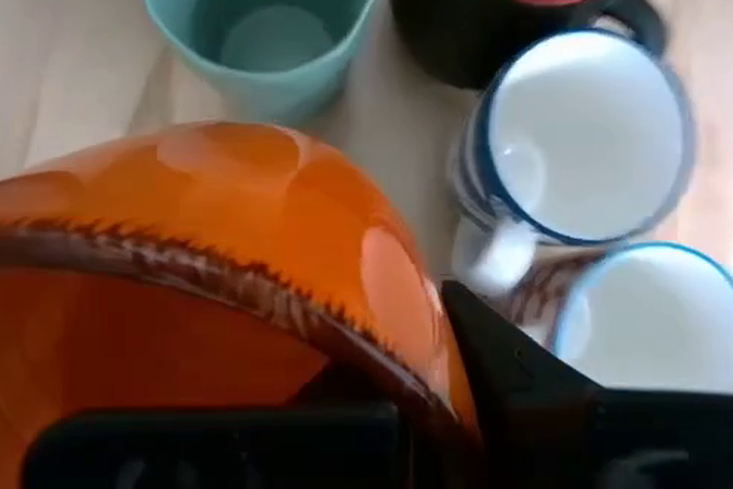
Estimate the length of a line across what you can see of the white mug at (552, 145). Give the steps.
Physical span ≈ 7.5 cm
Edges: (515, 60), (596, 245)
Apparent span = √((596 − 515)² + (245 − 60)²) = 202 px
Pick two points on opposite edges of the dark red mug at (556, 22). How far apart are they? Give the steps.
Physical span ≈ 12.1 cm
Edges: (396, 22), (662, 22)
Apparent span = 662 − 396 = 266 px
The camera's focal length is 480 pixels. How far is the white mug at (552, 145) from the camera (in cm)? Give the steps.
Depth = focal length × physical span / apparent span = 480 × 7.5 / 202 = 17.8 cm
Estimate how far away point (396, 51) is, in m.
0.282
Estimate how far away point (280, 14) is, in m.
0.278
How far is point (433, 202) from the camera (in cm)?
28.0
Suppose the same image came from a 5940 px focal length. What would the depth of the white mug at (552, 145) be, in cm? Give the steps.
Depth = focal length × physical span / apparent span = 5940 × 7.5 / 202 = 220.5 cm
